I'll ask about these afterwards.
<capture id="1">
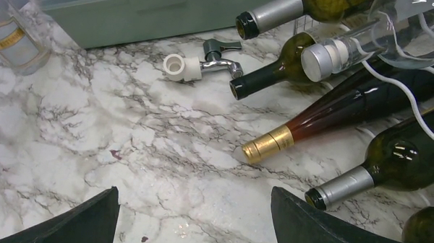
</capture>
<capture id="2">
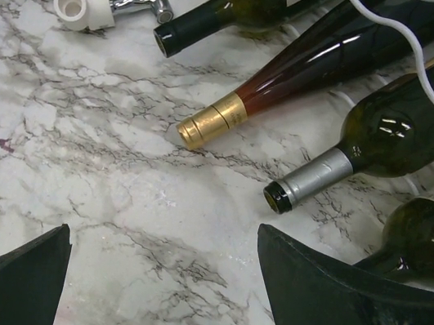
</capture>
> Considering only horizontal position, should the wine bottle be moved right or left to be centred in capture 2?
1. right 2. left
2. left
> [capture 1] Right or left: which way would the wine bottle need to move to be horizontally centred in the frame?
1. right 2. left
2. left
